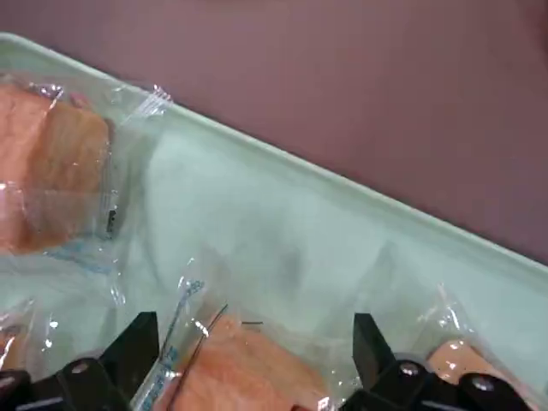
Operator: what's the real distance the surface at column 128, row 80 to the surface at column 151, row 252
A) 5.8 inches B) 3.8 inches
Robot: B
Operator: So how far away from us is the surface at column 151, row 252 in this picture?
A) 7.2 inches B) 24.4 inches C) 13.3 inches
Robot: A
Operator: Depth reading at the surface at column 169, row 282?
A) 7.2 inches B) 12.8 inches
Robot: A
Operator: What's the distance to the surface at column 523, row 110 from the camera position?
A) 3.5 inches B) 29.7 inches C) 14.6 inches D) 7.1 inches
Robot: D
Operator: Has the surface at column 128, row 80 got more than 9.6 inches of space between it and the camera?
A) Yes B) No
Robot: B
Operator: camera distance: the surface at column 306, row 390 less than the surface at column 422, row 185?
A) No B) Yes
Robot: B
